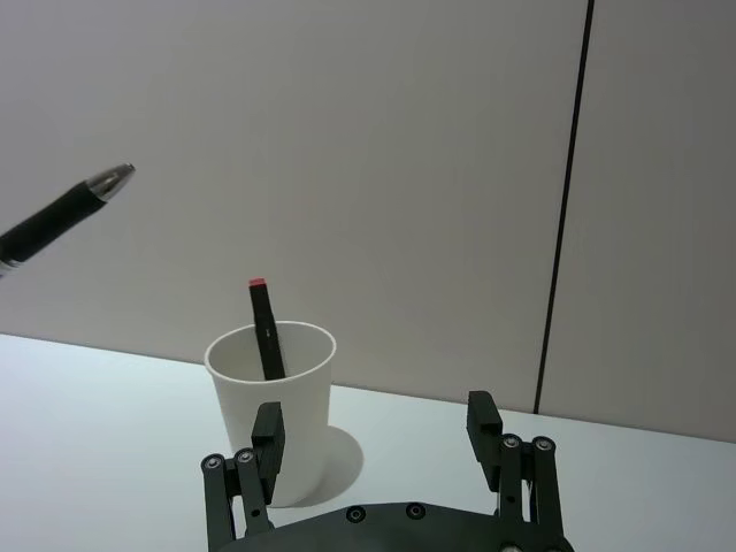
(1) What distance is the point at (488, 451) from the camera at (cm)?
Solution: 14.4 cm.
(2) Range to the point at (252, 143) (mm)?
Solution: 412 mm.
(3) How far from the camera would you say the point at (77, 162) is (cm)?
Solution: 46.6 cm.
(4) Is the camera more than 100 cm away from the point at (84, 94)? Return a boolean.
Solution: False
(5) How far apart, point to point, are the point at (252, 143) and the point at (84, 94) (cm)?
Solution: 18.0 cm.
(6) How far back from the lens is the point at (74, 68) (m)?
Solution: 0.427 m.
